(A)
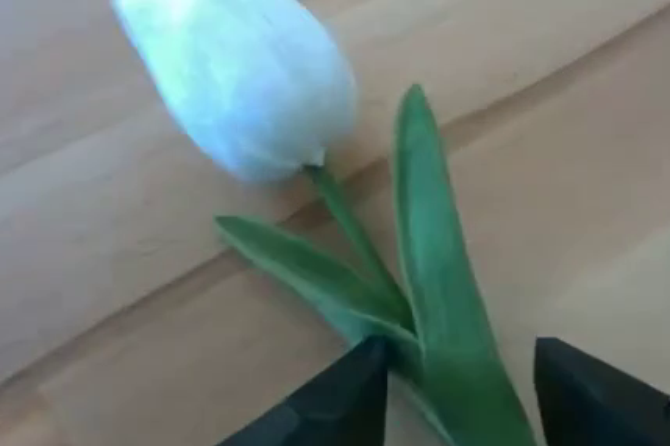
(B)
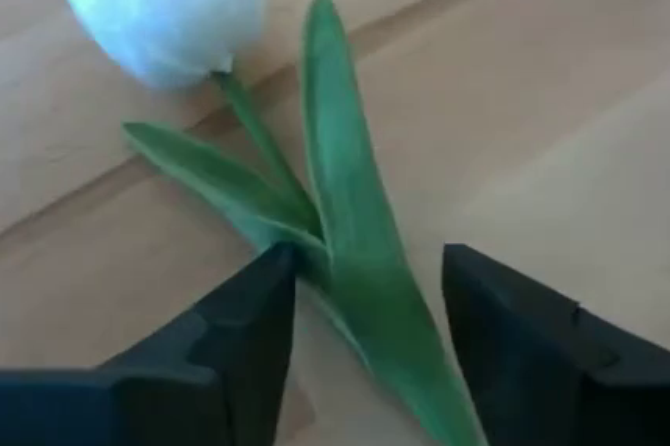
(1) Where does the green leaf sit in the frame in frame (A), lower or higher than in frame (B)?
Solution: lower
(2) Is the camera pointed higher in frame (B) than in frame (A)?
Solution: no
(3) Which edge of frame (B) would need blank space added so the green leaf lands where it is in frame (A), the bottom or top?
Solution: top
